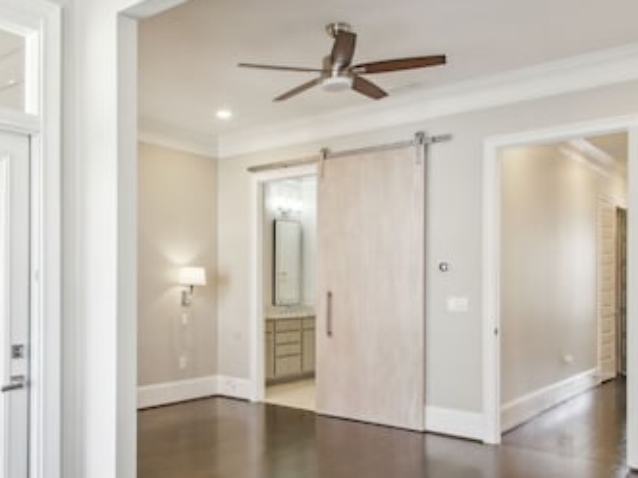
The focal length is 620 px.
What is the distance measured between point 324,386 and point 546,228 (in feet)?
9.08

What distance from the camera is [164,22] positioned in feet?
12.8

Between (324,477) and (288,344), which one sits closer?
(324,477)

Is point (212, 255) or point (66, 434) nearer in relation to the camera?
point (66, 434)

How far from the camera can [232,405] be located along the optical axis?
6351mm

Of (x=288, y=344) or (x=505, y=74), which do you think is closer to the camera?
(x=505, y=74)

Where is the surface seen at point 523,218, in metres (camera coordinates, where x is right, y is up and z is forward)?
(1.85, 0.16, 6.24)

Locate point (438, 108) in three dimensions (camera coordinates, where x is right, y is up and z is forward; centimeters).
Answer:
(98, 109, 571)

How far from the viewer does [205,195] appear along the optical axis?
6922mm

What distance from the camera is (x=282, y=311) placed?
8.50m

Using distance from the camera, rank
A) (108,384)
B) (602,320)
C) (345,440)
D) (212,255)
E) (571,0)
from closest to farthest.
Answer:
1. (108,384)
2. (571,0)
3. (345,440)
4. (212,255)
5. (602,320)

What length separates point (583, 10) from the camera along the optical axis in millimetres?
4241

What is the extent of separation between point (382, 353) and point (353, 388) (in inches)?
18.1

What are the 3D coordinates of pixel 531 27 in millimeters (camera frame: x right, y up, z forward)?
(1324, 1344, 4459)

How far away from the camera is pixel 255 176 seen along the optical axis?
22.3 feet

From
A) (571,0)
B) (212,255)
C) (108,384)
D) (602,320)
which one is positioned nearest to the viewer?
(108,384)

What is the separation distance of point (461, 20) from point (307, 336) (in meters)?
5.04

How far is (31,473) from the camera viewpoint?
99.5 inches

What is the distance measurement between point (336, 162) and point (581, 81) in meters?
2.11

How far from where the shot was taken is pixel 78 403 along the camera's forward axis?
2720mm

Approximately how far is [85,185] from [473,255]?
3.58 meters

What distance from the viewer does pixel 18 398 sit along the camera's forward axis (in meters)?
2.52

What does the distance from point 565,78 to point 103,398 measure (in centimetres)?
422
